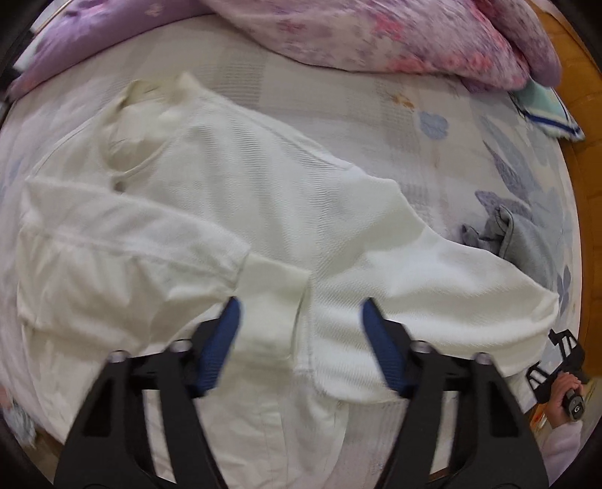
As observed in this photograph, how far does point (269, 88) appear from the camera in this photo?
25.3cm

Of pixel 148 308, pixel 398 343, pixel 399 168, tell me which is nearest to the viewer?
pixel 398 343

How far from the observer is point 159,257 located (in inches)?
7.63

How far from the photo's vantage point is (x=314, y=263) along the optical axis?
8.12 inches

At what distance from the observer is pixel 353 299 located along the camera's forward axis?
0.661 feet

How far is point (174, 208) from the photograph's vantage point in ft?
0.674

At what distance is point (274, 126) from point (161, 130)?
0.135 m

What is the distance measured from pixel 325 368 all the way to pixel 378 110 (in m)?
0.314

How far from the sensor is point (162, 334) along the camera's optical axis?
0.606 feet

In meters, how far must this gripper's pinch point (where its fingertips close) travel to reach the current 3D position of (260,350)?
0.090

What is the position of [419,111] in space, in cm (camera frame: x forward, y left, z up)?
(27.2, -17.7, 19.5)

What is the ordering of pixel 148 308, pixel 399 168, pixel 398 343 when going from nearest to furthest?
pixel 398 343
pixel 148 308
pixel 399 168

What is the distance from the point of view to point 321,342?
0.623ft

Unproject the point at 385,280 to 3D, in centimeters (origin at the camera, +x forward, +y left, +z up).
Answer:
(20.7, -8.0, -3.6)

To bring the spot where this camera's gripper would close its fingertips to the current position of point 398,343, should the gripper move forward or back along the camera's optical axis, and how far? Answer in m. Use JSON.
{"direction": "back", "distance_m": 0.049}

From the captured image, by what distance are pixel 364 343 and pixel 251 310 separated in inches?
4.18

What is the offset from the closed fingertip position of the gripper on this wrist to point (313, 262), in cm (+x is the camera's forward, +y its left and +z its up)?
(7.6, -1.1, 1.6)

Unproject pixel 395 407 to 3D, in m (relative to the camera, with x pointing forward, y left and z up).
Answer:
(0.206, -0.113, -0.198)

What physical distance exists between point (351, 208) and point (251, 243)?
0.100m

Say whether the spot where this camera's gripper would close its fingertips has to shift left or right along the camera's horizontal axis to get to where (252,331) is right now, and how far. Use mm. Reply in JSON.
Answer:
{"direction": "left", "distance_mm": 43}

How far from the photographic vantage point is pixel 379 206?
0.707ft

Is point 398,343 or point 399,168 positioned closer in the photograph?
point 398,343

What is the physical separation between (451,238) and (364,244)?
0.436 ft

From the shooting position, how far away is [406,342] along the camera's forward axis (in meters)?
0.081

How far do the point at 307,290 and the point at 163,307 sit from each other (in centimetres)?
13.9

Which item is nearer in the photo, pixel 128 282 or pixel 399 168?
pixel 128 282

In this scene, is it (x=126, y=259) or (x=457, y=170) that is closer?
(x=126, y=259)
